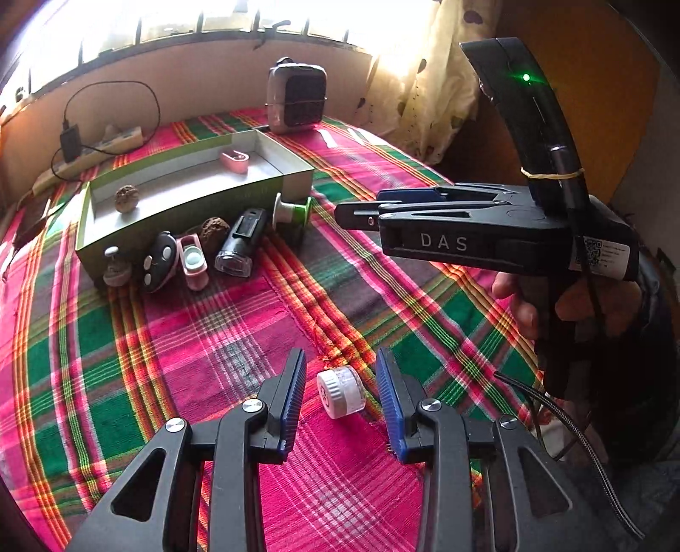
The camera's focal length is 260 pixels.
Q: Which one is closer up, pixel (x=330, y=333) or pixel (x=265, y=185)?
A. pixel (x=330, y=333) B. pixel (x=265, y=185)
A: A
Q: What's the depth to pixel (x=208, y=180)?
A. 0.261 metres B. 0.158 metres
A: A
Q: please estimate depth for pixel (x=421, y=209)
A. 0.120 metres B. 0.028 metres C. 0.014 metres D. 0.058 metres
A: A
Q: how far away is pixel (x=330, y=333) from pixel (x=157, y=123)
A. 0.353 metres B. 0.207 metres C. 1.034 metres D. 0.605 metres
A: D
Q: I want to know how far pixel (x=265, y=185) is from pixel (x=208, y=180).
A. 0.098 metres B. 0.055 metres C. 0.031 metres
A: A
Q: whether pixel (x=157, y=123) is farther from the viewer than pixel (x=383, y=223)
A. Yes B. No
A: A
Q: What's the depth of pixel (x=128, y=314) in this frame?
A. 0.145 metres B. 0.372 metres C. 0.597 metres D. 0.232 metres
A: A
